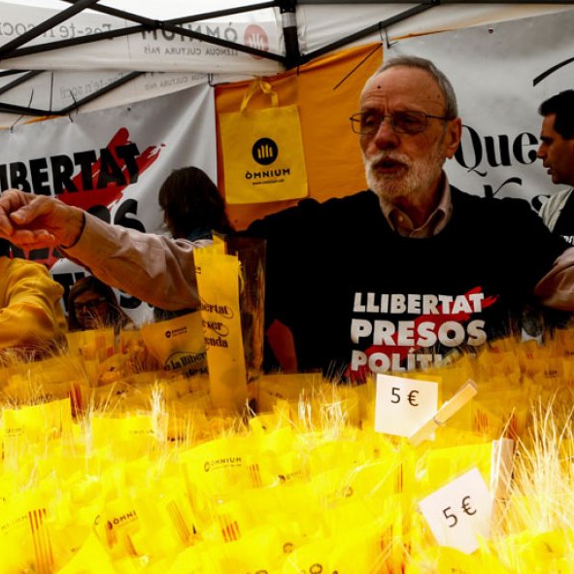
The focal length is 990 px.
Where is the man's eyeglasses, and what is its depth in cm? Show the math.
Pixel: (394, 121)
Edge pixels: (352, 122), (451, 118)
Span in pixels = sqrt((451 - 352)^2 + (122 - 118)^2) = 99 px
Real span: about 15.9 cm
Depth = focal length * real span / span in pixels = 990 * 15.9 / 99 = 159.0 cm
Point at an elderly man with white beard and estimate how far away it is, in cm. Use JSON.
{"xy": [397, 250], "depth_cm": 156.5}
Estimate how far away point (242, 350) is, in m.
1.174
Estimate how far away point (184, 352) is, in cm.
137.3
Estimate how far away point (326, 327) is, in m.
1.546
